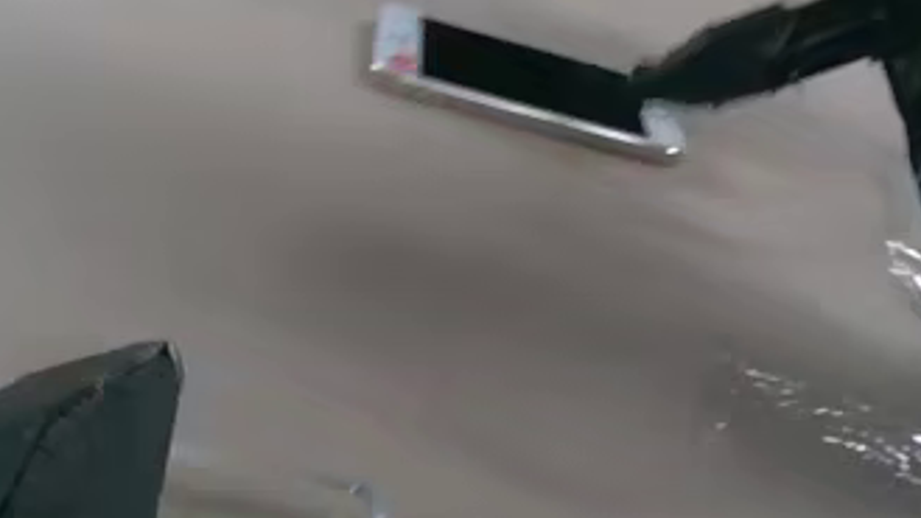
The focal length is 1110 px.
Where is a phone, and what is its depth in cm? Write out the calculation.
Location: (446, 65)
Endpoints: (374, 40), (681, 136)
Size in pixels = √((681 − 374)² + (136 − 40)²) = 322 px
True size ≈ 11.6 cm
Distance = focal length × true size / size in pixels = 1110 × 11.6 / 322 = 40.0 cm
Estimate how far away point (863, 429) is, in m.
0.307
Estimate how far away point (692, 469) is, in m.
0.273
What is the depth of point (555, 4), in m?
0.460
